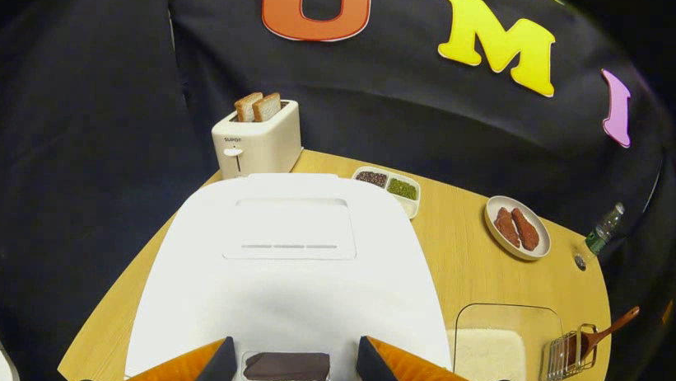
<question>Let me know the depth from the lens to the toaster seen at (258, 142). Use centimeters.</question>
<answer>Roughly 42.9 cm.</answer>
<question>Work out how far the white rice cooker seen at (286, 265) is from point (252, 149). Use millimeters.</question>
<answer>Estimated: 313 mm.</answer>
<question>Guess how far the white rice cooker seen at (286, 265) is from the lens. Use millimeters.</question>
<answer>Around 182 mm.</answer>
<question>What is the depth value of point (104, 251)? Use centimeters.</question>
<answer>It's about 53.8 cm away.</answer>
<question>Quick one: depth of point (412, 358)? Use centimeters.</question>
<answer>Estimated at 10.6 cm.</answer>
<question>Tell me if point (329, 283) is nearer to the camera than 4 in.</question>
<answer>Nope</answer>
